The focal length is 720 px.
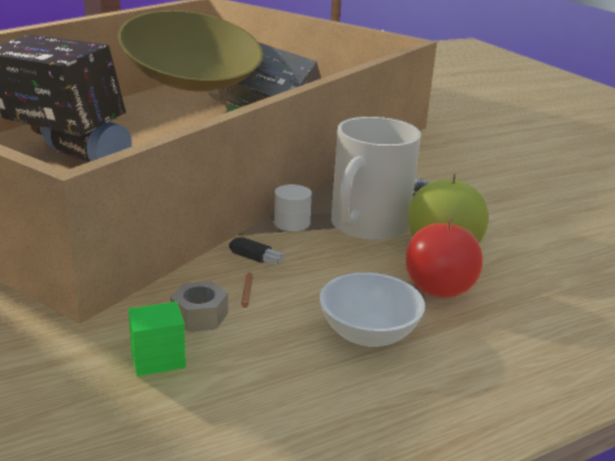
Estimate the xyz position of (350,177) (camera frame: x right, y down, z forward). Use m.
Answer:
(0.039, -0.048, 0.642)

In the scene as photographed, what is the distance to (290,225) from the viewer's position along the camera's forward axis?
0.701 meters

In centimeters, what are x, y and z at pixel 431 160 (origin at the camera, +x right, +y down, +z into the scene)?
(15.5, -8.8, 89.1)

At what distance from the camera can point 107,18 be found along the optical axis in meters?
0.972

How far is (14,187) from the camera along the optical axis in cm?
53.6

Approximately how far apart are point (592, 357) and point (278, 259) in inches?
10.69

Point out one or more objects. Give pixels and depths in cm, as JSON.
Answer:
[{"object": "box", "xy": [55, 83], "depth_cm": 72.8}, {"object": "nut", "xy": [206, 312], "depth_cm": 54.7}, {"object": "block", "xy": [157, 338], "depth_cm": 49.4}, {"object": "plug", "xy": [255, 251], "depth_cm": 64.4}]

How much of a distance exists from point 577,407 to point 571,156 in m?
0.511

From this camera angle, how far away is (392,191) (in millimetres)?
676

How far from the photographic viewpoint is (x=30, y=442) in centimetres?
44.5

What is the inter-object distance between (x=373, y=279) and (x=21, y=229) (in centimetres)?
27.7

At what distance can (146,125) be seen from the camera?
94.0cm

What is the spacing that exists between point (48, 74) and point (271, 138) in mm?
237

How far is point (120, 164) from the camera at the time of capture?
0.538 metres

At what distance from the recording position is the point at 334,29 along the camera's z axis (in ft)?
3.317
